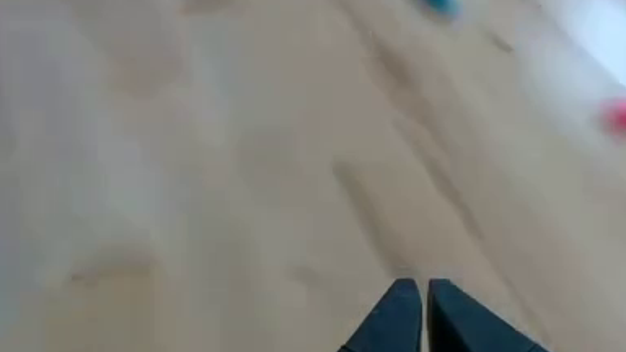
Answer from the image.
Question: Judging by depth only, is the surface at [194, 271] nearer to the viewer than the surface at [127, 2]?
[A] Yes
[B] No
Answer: A

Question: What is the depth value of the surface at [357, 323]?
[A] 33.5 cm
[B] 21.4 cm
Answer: B

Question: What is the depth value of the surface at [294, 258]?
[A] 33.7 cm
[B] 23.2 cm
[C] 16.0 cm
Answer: B

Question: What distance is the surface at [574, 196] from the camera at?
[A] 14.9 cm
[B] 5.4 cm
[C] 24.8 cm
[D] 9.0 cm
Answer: C

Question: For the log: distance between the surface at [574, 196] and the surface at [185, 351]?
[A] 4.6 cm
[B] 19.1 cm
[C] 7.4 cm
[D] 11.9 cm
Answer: B

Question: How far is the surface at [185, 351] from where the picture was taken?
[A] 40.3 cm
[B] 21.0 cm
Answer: B

